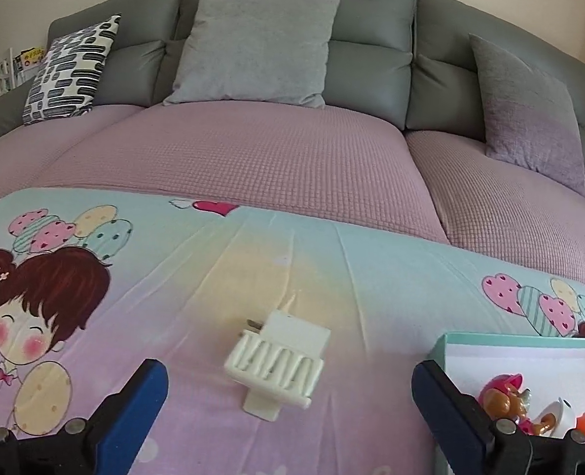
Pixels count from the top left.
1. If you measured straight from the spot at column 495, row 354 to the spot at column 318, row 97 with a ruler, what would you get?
approx 66.2 centimetres
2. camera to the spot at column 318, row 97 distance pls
Maybe 68.2 centimetres.
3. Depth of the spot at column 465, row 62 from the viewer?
Approximately 69.6 centimetres.
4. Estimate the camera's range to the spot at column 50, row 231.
Its depth is about 28.0 centimetres.
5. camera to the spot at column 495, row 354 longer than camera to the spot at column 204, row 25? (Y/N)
N.
